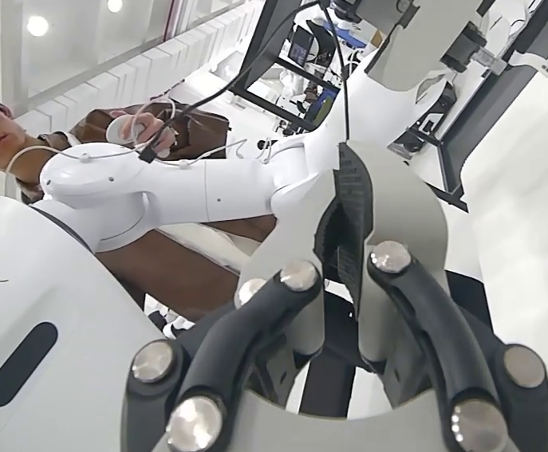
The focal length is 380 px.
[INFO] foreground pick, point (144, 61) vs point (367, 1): point (367, 1)
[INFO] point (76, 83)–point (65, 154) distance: 4.17 m
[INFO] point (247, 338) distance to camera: 0.08 m
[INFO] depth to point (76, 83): 4.08 m
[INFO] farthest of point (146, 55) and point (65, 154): point (146, 55)
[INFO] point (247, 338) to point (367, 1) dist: 0.20 m
